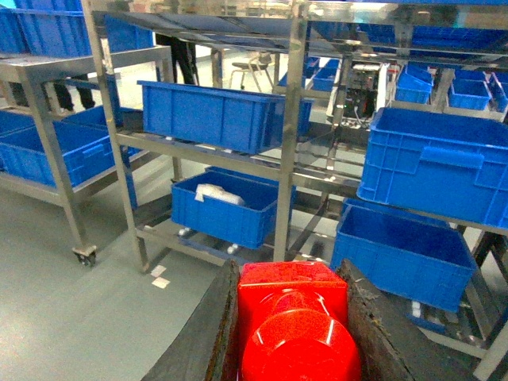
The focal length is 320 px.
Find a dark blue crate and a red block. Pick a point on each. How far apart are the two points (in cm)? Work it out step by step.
Dark blue crate: pixel (223, 115), depth: about 98.7 cm
Red block: pixel (293, 321), depth: about 7.1 cm
Gap across the image: about 30.6 cm
Depth gap = 98.7 - 7.1 = 91.6 cm
Straight-line distance = sqrt(gap across the image^2 + depth gap^2) = sqrt(30.6^2 + 91.6^2) = 96.6 cm
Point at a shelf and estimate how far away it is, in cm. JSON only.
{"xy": [287, 128], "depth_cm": 84.4}
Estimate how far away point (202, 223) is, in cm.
130.9
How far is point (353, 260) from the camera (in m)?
1.092
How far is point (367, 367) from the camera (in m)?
0.065
